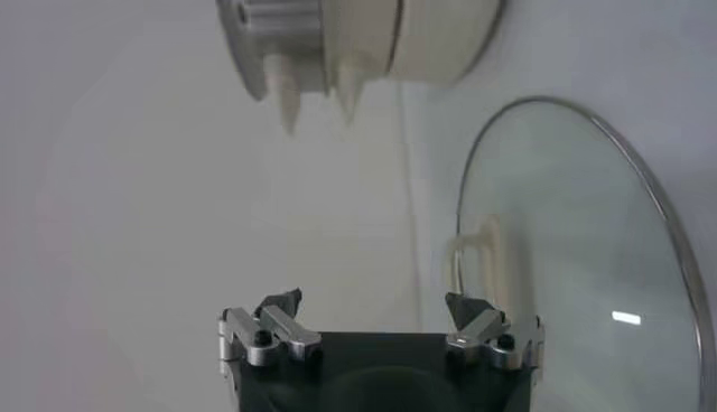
How far into the scene is the spot at x=205, y=71, counting from the camera in cm? Tell me briefly. -> Looks like 63.0 centimeters.
whether the spot at x=220, y=300 is farther from the viewer than the spot at x=510, y=215
(Y/N) -> Y
Along the viewing direction, how far away is the spot at x=154, y=270 in cm? Tell me briefly. -> Around 64.0 centimeters.
Tell me the distance from the camera to the spot at x=328, y=302. (Unit: cm) Tell me briefly. -> Close to 66.1 centimeters.
please estimate depth for the spot at x=485, y=265
(Unit: cm) Tell me briefly. -> Roughly 38.0 centimeters.
